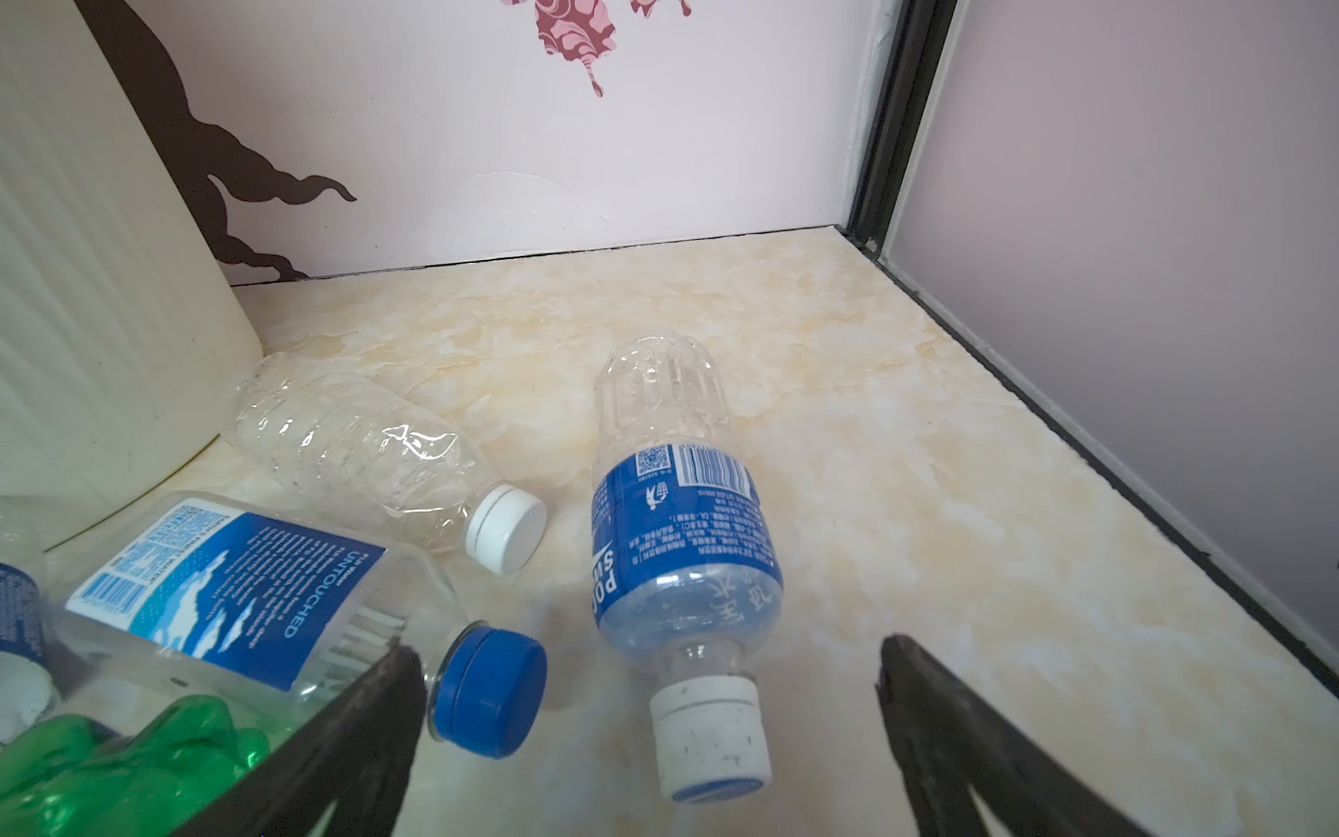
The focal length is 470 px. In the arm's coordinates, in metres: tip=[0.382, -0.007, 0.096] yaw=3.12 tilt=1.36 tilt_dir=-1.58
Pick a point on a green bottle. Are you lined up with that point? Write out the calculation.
Green bottle: pixel (146, 780)
Spot straight below the gripper: (652, 753)
Error right in the image ≈ -0.124 m
Error up in the image ≈ -0.006 m
Image right, in the arm's axes = (cos(yaw), sin(yaw)) = (cos(3.12), sin(3.12)) = (-1.000, 0.022)
Image up, in the arm's axes = (-sin(yaw), cos(yaw)) = (-0.022, -1.000)
Move = error right * image right + error up * image up = -0.124 * (-1.000, 0.022) + (-0.006) * (-0.022, -1.000) = (0.124, 0.003) m
Goal = tip + move = (0.382, -0.007) + (0.124, 0.003) = (0.506, -0.004) m
Length of the move = sqrt(0.124^2 + 0.003^2) = 0.124 m
Lined up (within 0.02 m)? 0.124 >= 0.02, so no
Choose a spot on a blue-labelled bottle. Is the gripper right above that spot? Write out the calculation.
Blue-labelled bottle: pixel (685, 573)
Spot straight below the gripper: (652, 753)
Error right in the image ≈ 0.011 m
Error up in the image ≈ 0.034 m
Image right, in the arm's axes = (cos(yaw), sin(yaw)) = (cos(3.12), sin(3.12)) = (-1.000, 0.022)
Image up, in the arm's axes = (-sin(yaw), cos(yaw)) = (-0.022, -1.000)
Move = error right * image right + error up * image up = 0.011 * (-1.000, 0.022) + 0.034 * (-0.022, -1.000) = (-0.012, -0.034) m
Goal = tip + move = (0.382, -0.007) + (-0.012, -0.034) = (0.370, -0.041) m
Length of the move = sqrt((-0.012)^2 + (-0.034)^2) = 0.036 m
Lined up (within 0.02 m)? 0.036 >= 0.02, so no
